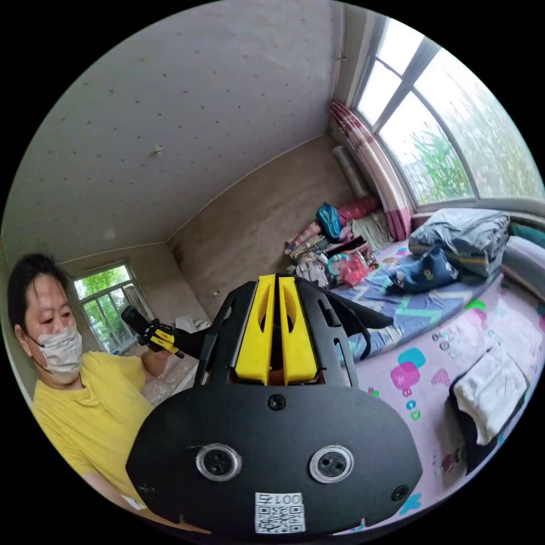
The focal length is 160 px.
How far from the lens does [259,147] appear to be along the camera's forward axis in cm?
223.8

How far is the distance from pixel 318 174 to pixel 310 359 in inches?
134.95

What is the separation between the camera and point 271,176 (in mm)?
2875

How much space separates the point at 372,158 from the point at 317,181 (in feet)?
4.082

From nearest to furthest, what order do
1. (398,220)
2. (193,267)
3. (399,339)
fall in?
(399,339), (398,220), (193,267)

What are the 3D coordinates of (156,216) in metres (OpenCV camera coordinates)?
(-2.377, -1.246, 2.580)

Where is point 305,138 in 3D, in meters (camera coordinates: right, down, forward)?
(0.606, -2.707, 2.385)

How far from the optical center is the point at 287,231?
3.146m

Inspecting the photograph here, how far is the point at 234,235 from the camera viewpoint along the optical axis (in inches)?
135.15

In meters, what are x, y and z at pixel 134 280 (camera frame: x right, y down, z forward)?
(-3.148, 0.064, 2.812)

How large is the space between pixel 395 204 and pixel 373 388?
7.532 ft

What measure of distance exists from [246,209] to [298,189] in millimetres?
1157

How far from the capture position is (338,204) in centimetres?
277.0

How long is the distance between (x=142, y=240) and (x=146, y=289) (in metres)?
1.193

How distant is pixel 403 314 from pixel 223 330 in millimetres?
1147

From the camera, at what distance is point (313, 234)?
2651 millimetres

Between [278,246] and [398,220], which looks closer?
[398,220]

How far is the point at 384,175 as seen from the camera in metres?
1.620

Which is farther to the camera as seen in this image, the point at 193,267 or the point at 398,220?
the point at 193,267

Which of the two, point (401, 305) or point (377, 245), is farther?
point (377, 245)

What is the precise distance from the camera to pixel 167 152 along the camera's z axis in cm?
137.6

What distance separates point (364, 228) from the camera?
230.7cm

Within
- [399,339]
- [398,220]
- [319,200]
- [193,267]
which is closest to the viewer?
[399,339]
